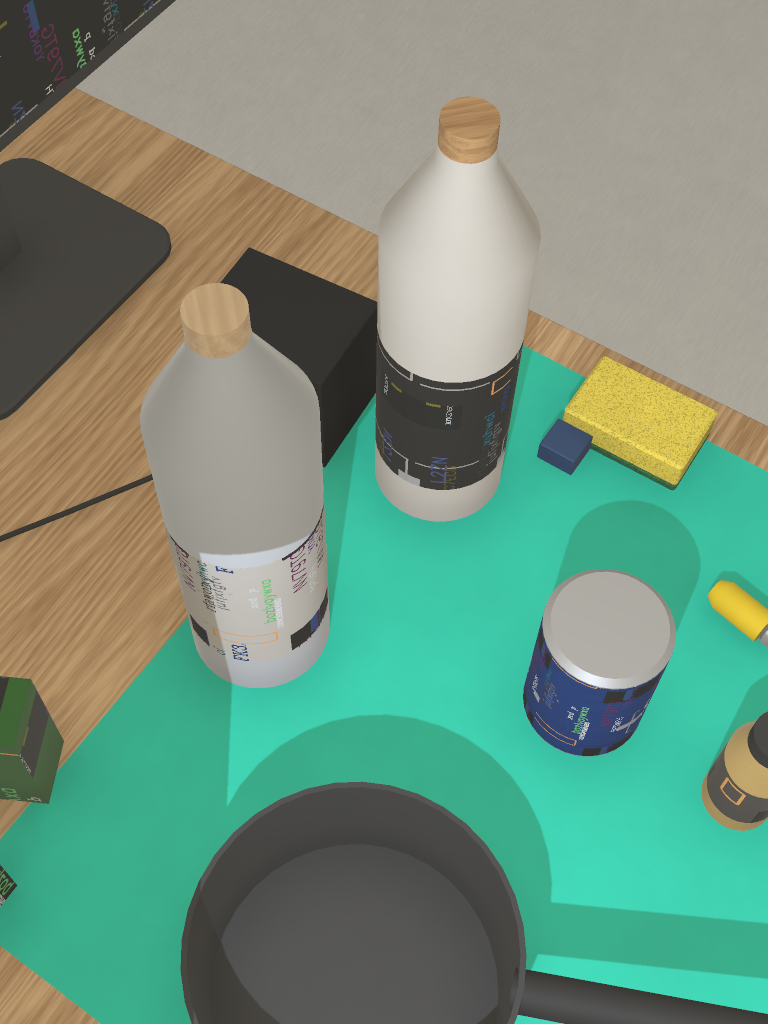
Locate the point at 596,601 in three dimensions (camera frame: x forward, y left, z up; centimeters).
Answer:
(71.9, -11.9, -5.0)

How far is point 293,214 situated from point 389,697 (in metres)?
0.418

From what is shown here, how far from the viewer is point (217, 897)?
2.244ft

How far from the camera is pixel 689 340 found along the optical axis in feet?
6.985

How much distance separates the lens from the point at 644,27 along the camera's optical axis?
2539mm

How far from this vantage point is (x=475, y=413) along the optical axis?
772mm

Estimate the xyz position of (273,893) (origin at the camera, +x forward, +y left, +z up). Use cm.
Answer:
(73.7, 6.3, -21.8)

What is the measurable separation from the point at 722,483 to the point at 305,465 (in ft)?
1.243

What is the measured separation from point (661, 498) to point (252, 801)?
345mm

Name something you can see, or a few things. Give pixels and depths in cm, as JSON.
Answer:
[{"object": "block", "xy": [564, 446], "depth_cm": 88.6}, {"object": "bottle", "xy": [451, 319], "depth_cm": 69.3}]

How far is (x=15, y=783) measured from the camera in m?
0.739

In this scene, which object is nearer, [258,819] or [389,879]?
[258,819]

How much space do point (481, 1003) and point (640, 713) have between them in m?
0.186

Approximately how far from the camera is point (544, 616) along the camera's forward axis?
28.25 inches

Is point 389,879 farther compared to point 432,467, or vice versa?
point 432,467

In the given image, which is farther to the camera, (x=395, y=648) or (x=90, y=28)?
(x=90, y=28)

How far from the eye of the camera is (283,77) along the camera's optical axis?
96.39 inches

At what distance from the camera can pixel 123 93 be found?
2.419 meters
